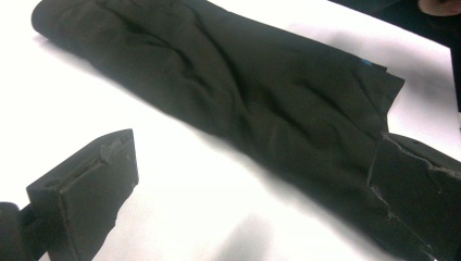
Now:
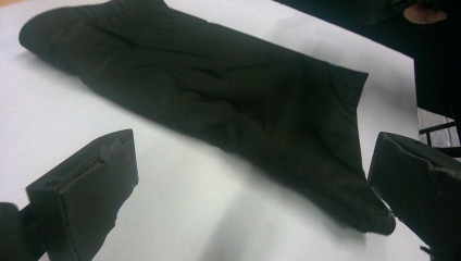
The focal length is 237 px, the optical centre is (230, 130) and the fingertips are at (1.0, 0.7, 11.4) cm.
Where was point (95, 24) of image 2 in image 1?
[105, 5]
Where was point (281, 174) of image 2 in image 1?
[293, 175]
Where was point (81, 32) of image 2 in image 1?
[90, 12]
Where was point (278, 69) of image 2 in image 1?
[301, 60]
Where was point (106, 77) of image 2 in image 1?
[114, 60]
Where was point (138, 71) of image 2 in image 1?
[147, 54]
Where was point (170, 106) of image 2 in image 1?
[176, 93]
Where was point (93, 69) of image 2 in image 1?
[101, 51]
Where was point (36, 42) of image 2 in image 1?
[47, 23]
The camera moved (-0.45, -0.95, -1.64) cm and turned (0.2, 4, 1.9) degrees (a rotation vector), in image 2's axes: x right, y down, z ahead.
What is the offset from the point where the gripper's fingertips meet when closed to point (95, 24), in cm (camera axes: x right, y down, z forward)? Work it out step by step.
In image 1: (105, 5)
Lens distortion: small
With the camera's turn undone = (105, 5) rotated by (-0.2, -4, -1.9) degrees = (79, 6)
Disparity in y = 6 - 24 = -18 px
Pixels from centre = 6 - 130 = -124 px
Depth = (focal length · move down - pixels from centre · move ahead) / disparity = (237 · (-0.95) - (-124) · (-1.64)) / (-18) = (-225.15 - 203.36) / (-18) = -428.51 / (-18) = 23.8 cm
Right of the camera ≈ -13.8 cm
Down from the camera ≈ -10.8 cm
From the fingertips = (right, down, depth) - fingertips = (-13.8, -10.8, 23.8) - (1.0, 0.7, 11.4) = (-14.8, -11.5, 12.4) cm
Between the fingers? no
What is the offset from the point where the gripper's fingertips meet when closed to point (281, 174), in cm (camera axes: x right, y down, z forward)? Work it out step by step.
In image 1: (293, 175)
Lens distortion: small
With the camera's turn undone = (293, 175) rotated by (-0.2, -4, -1.9) degrees = (277, 173)
Disparity in x = 277 - 281 = -4 px, too small to triangulate
Depth by eye ≈ 18.8 cm
Right of the camera = (x - centre x) · depth / focal length = (281 - 230) · 18.8 / 237 = 4.0 cm
Down from the camera = (y - centre y) · depth / focal length = (174 - 130) · 18.8 / 237 = 3.5 cm
From the fingertips = (right, down, depth) - fingertips = (4.0, 3.5, 18.8) - (1.0, 0.7, 11.4) = (3.0, 2.8, 7.4) cm
Between the fingers? no
